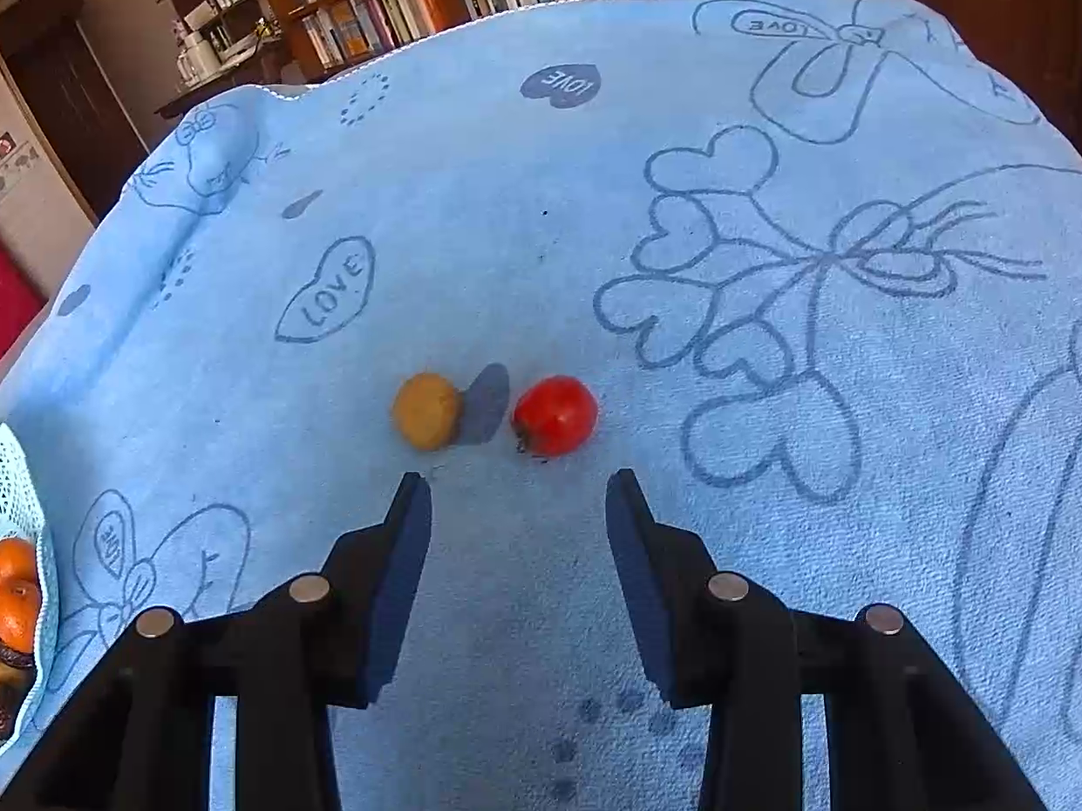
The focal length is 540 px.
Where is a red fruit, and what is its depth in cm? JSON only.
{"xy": [554, 417], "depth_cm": 17.2}
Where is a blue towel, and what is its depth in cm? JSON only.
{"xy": [874, 342], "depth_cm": 16.8}
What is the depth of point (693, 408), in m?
0.18
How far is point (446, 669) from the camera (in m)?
0.14
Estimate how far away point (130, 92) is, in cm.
361.2
